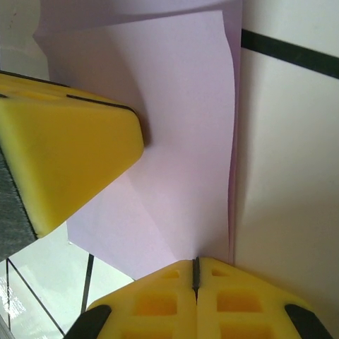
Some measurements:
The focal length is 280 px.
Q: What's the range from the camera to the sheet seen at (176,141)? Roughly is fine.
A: Approx. 0.09 meters.
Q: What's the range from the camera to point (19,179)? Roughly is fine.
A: Approx. 0.07 meters.
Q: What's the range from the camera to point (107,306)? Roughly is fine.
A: Approx. 0.06 meters.
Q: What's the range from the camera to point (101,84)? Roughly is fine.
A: Approx. 0.11 meters.
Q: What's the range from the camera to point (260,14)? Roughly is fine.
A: Approx. 0.06 meters.
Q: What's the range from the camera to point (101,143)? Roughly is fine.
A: Approx. 0.08 meters.
